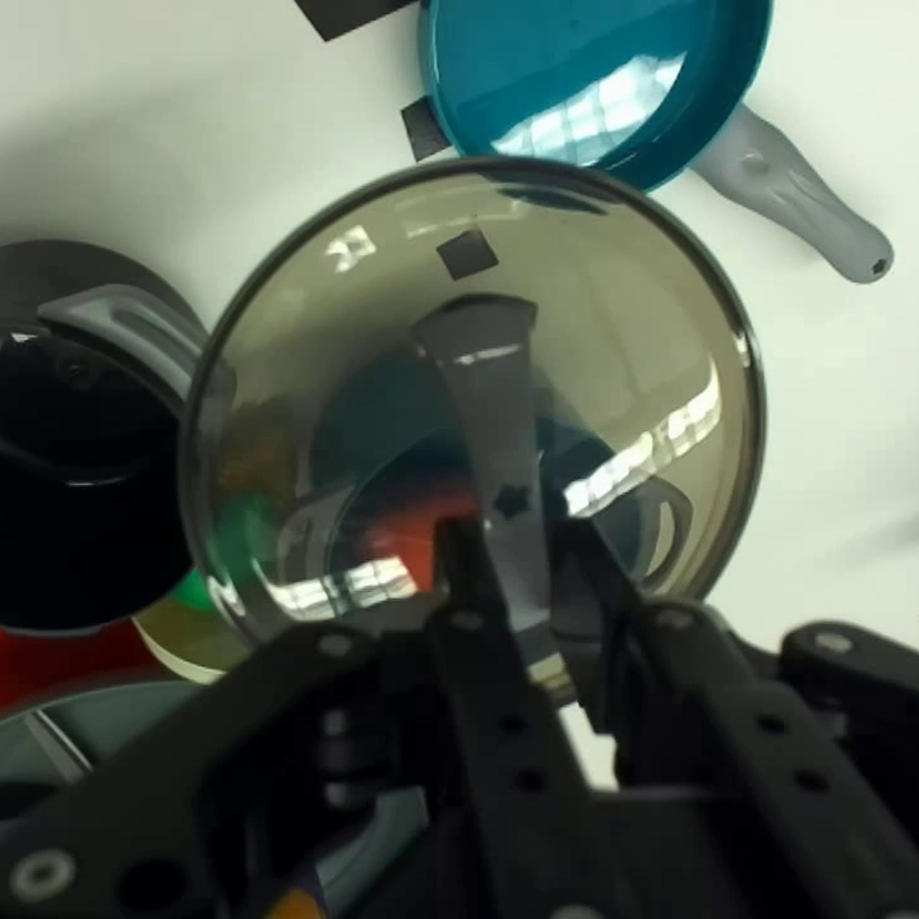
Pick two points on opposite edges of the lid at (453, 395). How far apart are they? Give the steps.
Actual span ~ 11.1 cm
Opposite edges: (189, 406), (759, 384)
Span in the image = sqrt((759 - 189)**2 + (406 - 384)**2) = 570 px
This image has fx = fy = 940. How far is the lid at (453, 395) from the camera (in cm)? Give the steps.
Depth = focal length * actual span / span in the image = 940 * 11.1 / 570 = 18.3 cm
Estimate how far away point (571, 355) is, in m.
0.175
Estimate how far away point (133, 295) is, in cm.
25.5
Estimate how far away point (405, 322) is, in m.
0.174
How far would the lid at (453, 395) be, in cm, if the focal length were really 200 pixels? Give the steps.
Depth = focal length * actual span / span in the image = 200 * 11.1 / 570 = 3.9 cm
